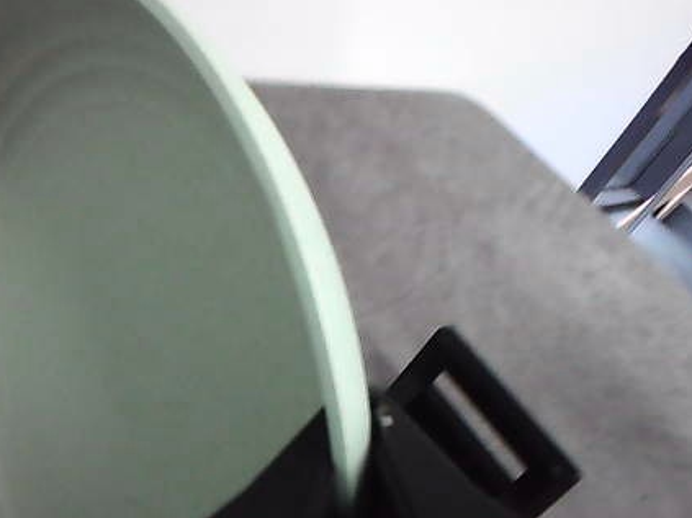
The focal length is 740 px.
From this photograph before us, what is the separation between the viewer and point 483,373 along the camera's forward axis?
1.463 feet

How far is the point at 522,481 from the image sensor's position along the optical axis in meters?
0.42

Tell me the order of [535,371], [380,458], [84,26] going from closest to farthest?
1. [380,458]
2. [84,26]
3. [535,371]

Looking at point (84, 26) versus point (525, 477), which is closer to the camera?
point (84, 26)

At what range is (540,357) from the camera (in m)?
0.63

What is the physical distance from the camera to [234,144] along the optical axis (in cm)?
15.3

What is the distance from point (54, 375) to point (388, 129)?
0.66m

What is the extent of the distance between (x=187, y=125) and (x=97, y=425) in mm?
87

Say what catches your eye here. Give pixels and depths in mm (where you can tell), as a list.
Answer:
- rack [486,445]
- green plate [69,286]: 201 mm

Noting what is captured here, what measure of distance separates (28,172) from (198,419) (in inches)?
3.46

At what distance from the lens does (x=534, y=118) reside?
1209 millimetres

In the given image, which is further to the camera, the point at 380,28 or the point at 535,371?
the point at 380,28

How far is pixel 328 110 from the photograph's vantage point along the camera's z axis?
79.6 cm

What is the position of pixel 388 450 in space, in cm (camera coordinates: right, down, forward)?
(0.6, 2.8, 10.7)

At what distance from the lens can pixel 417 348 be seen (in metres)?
0.56

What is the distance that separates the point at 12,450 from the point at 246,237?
12.2 centimetres

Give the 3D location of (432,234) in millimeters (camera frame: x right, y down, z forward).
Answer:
(82, -23, 701)

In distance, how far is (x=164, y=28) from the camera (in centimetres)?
14.2
